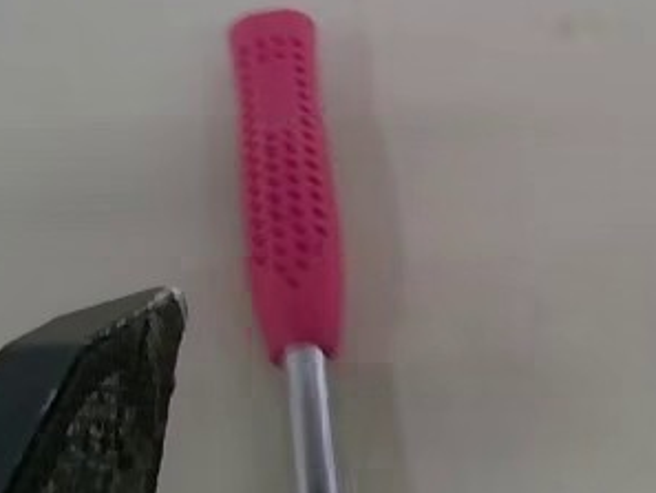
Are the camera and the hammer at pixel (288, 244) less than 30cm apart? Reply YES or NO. YES.
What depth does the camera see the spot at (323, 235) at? 19.2cm.
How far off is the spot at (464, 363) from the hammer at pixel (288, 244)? 4.5cm.
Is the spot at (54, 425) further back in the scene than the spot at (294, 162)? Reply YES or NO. NO.
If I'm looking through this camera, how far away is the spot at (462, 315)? 19.0cm.
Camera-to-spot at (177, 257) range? 19.8cm.
